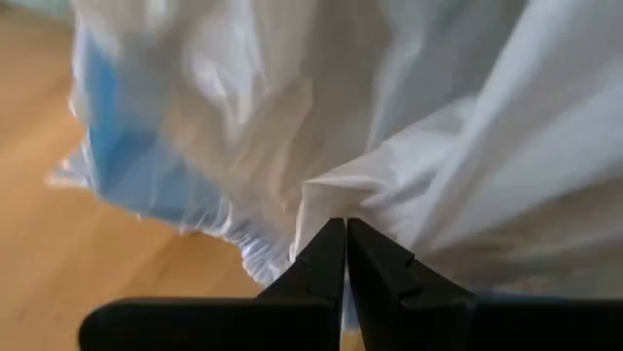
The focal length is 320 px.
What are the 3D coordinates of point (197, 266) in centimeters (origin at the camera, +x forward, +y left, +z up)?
(19.9, 7.4, -5.6)

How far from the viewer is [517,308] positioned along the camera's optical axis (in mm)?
34

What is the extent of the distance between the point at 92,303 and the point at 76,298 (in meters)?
0.01

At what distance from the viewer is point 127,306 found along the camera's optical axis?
0.111 ft

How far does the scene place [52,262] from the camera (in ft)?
0.62

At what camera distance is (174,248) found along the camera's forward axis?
20.2 cm

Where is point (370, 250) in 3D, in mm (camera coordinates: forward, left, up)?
(78, -14, -18)

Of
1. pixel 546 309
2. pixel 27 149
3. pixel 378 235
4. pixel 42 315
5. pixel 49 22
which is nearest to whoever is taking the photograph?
pixel 546 309

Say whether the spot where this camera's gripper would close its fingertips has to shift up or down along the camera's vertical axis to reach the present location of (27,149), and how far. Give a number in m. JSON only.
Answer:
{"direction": "up", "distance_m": 0.039}

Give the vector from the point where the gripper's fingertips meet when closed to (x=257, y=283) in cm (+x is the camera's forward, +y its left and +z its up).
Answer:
(8.6, 4.5, -4.6)

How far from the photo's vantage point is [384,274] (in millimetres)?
66

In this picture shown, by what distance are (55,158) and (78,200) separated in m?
0.04

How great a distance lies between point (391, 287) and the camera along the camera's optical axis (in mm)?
61

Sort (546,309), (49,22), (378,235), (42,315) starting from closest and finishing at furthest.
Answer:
1. (546,309)
2. (378,235)
3. (42,315)
4. (49,22)

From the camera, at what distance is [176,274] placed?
0.638ft

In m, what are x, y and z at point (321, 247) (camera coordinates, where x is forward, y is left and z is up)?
(0.080, -0.002, -0.017)

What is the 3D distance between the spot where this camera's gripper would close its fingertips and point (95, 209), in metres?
0.18

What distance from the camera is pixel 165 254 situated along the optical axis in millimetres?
199

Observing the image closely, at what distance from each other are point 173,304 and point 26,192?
24.5 centimetres

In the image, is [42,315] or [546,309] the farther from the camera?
[42,315]

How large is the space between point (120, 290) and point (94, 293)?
15 mm

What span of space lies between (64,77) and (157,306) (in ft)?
0.98

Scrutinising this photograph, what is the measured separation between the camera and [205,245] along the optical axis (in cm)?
20.5

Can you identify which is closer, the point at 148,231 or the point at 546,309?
the point at 546,309

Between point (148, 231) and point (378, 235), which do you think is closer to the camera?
point (378, 235)

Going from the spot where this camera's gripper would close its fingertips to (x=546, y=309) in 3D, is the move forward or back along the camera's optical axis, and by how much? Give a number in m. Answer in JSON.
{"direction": "back", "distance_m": 0.076}

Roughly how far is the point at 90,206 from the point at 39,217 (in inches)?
1.16
